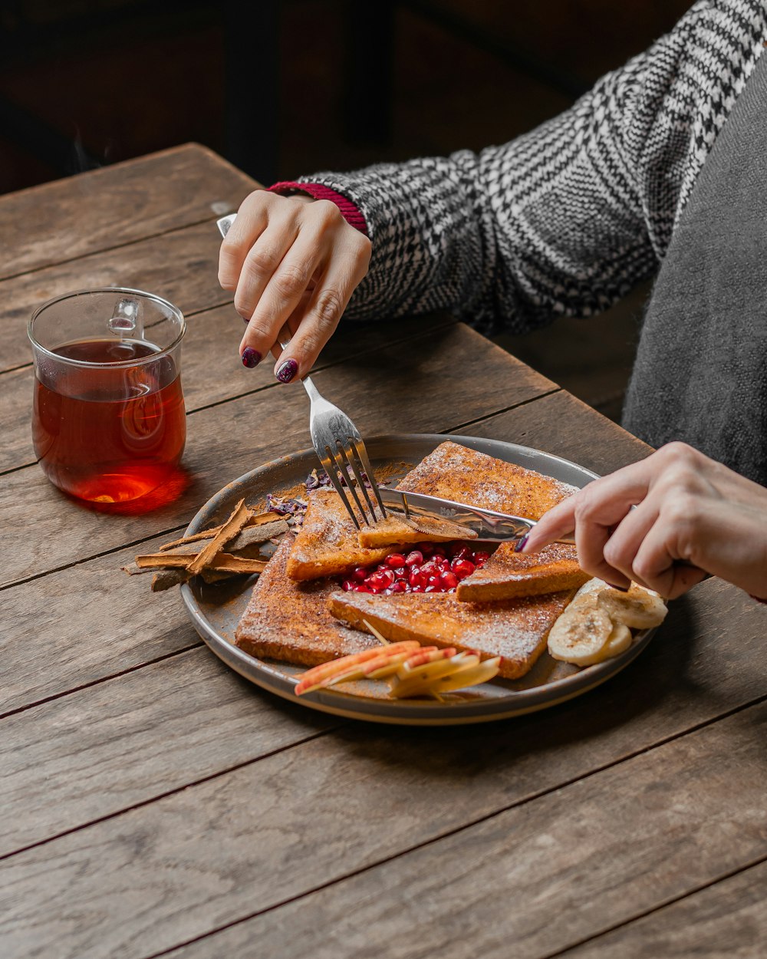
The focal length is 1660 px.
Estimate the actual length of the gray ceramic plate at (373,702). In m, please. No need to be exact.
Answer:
About 0.24 m.
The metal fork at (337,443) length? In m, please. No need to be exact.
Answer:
About 0.20 m.
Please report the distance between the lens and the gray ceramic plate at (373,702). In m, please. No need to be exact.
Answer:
About 0.83 m.
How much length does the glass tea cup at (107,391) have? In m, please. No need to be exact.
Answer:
About 0.12 m.
